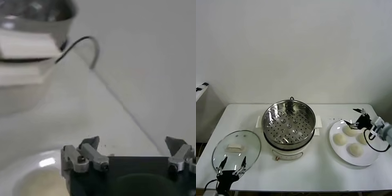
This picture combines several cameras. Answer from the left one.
### Depth to the spot at (x=137, y=85), please.
approx. 52.0 cm

### Estimate how far from the lens the spot at (x=194, y=35) is.
approx. 38.2 cm

### what is distance of the spot at (x=126, y=182) to the camera
approx. 12.6 cm

### Can you tell how far the spot at (x=133, y=179) is from the camera?
approx. 12.8 cm

